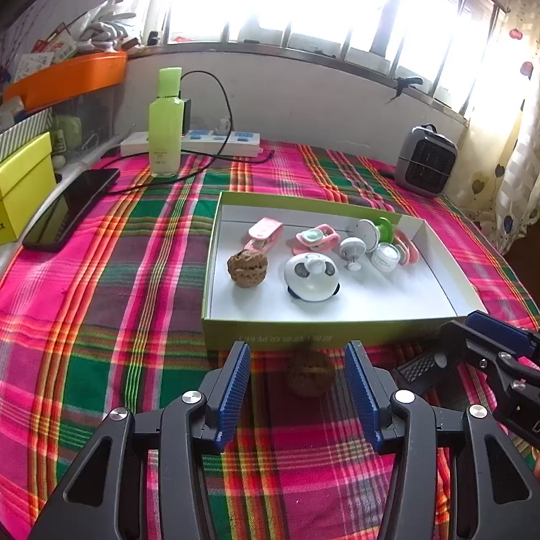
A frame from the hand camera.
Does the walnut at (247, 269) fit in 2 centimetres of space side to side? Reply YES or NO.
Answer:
NO.
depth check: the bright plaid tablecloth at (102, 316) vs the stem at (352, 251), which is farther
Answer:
The stem.
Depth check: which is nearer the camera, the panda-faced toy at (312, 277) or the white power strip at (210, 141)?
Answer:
The panda-faced toy.
